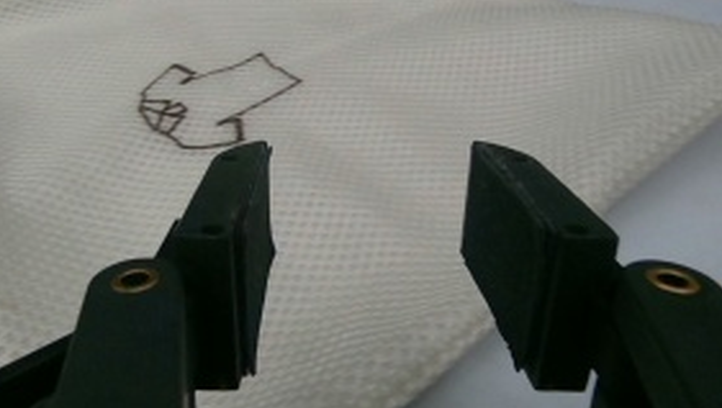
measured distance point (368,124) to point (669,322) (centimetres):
16
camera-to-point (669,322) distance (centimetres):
6
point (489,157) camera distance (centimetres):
10
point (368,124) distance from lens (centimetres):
22
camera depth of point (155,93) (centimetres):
23
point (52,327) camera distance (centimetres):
15
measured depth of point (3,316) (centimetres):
15
